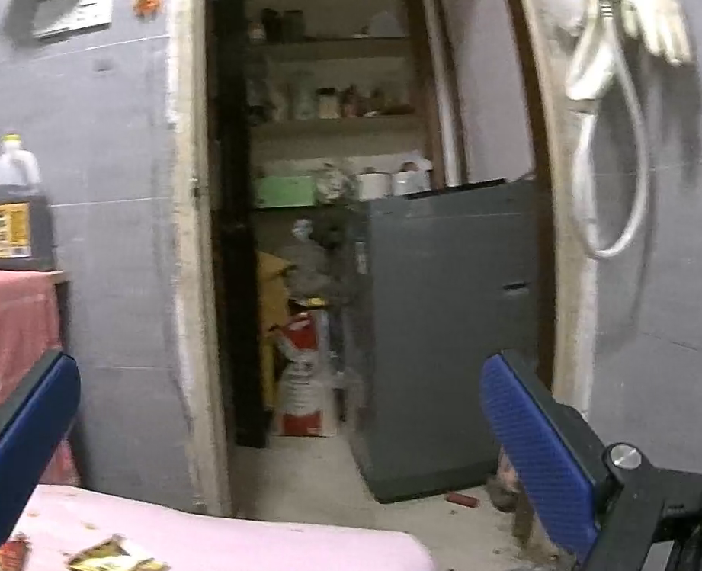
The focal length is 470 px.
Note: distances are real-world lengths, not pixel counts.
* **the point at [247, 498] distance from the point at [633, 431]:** 106.6 centimeters
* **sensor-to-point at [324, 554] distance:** 36.7 centimeters
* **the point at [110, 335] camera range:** 74.6 centimeters
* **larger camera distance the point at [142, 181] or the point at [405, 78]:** The point at [405, 78]
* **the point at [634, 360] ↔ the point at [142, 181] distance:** 98.5 centimeters
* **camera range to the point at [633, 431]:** 79.1 centimeters
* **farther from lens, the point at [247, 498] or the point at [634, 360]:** The point at [247, 498]
